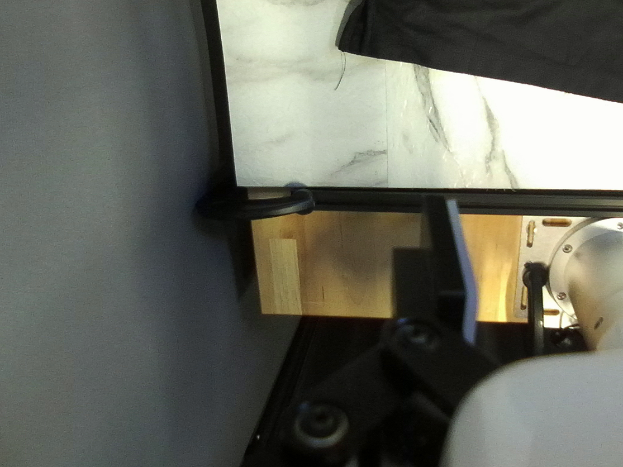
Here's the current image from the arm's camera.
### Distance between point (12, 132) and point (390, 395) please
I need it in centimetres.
33.4 centimeters

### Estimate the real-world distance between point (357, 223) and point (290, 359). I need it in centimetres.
40.3 centimeters

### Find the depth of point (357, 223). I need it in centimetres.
64.5 centimeters

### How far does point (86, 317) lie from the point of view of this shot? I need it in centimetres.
44.6 centimeters

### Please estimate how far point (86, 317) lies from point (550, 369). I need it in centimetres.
41.4 centimeters

